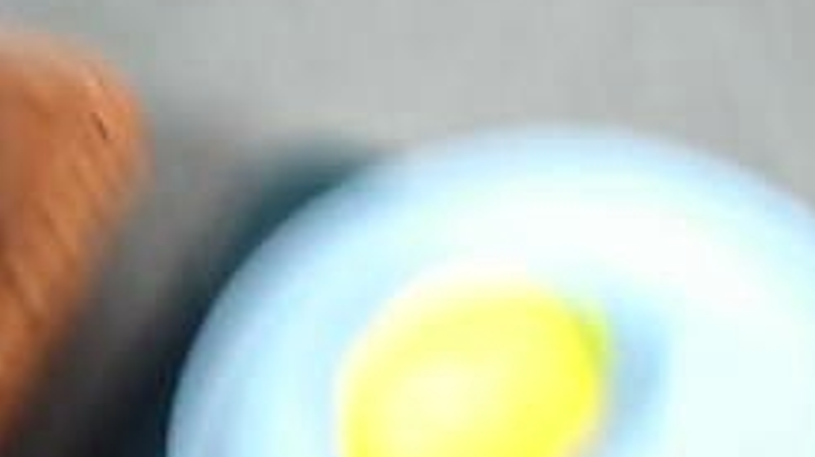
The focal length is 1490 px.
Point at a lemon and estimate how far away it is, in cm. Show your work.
Position in the image: (468, 399)
Opposite edges: (339, 397), (604, 397)
Size in the image = 604 − 339 = 265 px
Real size ≈ 6.6 cm
Depth = focal length × real size / size in the image = 1490 × 6.6 / 265 = 37.1 cm
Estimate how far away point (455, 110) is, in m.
0.501
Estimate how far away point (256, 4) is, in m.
0.541
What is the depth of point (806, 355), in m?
0.412
